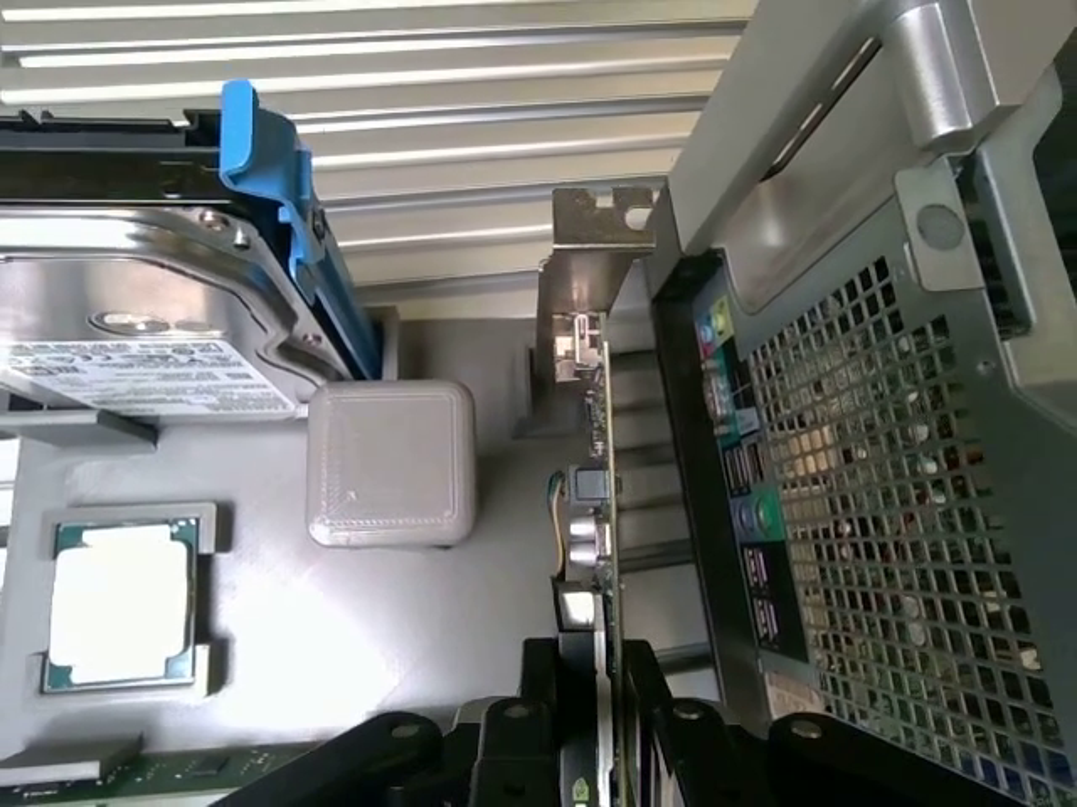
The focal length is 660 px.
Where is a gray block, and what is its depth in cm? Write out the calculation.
Position in the image: (389, 464)
Edge pixels: (307, 464), (475, 464)
Span in the image = 475 - 307 = 168 px
True span ~ 2.8 cm
Distance = focal length * true span / span in the image = 660 * 2.8 / 168 = 11.0 cm
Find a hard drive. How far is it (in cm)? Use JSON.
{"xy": [135, 321], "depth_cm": 14.2}
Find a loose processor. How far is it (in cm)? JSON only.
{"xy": [120, 604], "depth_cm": 21.9}
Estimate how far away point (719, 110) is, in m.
0.182
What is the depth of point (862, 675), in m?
0.172
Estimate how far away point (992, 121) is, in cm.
11.7
